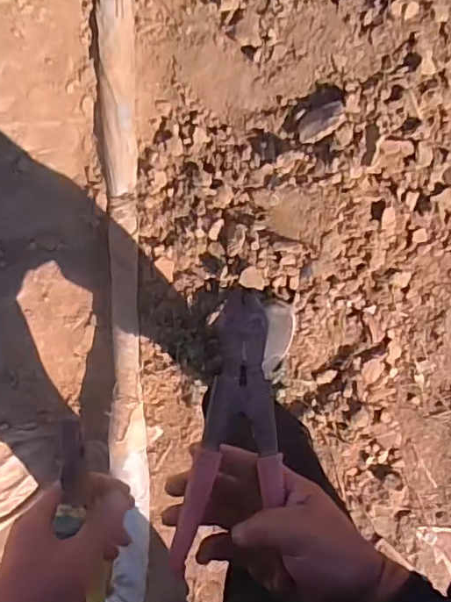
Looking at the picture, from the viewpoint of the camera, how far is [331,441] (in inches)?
44.56

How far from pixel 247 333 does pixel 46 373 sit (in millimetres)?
874

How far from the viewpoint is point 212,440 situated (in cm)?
40.8

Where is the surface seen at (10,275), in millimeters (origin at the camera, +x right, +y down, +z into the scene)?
(-440, -50, 1180)

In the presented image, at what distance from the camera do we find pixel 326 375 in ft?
3.721

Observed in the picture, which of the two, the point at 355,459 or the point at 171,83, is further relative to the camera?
the point at 171,83

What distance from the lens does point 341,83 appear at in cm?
116.8

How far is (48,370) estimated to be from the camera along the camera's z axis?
1189 millimetres

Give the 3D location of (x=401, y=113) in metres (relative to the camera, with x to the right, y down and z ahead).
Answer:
(0.347, -0.368, 1.139)

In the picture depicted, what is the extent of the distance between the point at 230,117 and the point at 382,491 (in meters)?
0.838

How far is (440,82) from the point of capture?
1151 millimetres

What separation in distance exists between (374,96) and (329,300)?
416mm

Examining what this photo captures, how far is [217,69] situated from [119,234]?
409 mm

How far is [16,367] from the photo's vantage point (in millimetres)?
1183

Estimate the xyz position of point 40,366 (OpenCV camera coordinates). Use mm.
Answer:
(-386, 137, 1189)

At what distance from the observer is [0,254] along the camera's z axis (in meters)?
1.170

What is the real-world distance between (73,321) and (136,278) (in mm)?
166

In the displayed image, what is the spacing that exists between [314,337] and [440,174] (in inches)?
16.34

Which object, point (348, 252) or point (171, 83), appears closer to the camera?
point (348, 252)

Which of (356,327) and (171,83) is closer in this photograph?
(356,327)

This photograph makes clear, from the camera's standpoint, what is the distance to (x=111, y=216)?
1.167 m
